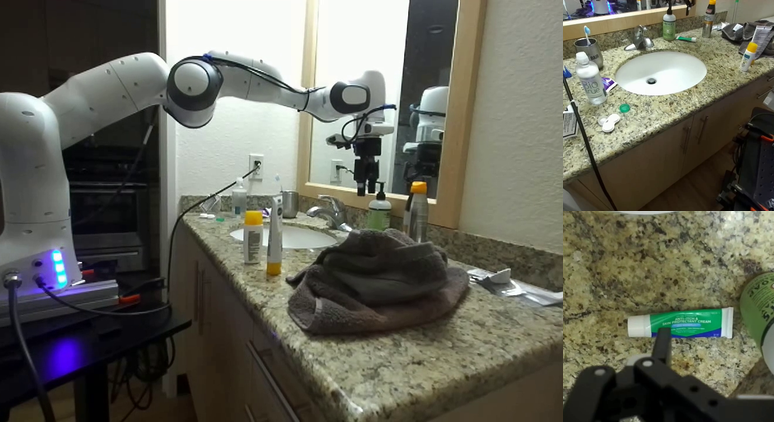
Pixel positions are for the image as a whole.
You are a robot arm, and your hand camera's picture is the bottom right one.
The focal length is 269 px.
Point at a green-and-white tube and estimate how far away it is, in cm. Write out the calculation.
Location: (687, 323)
Edges: (627, 321), (732, 322)
Apparent span = √((732 - 627)² + (322 - 321)²) = 105 px
True span ≈ 11.6 cm
Distance from the camera = focal length × true span / apparent span = 269 × 11.6 / 105 = 29.7 cm
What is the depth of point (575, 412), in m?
0.086
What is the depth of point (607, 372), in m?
0.107
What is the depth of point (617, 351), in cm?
31.8
